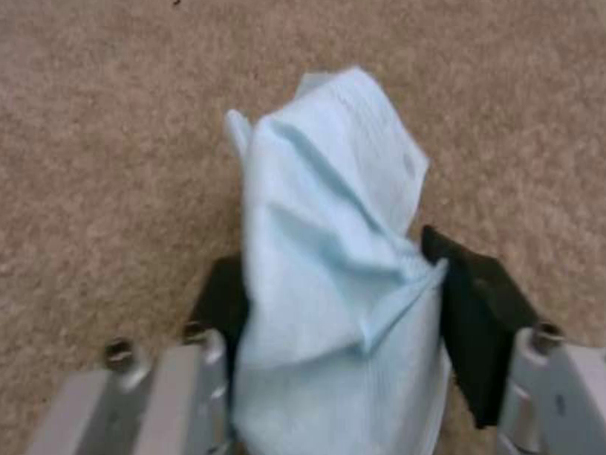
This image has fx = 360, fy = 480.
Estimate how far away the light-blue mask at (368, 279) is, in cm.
11.0
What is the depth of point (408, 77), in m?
0.200
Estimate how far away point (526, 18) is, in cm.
24.0
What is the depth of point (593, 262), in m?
0.145
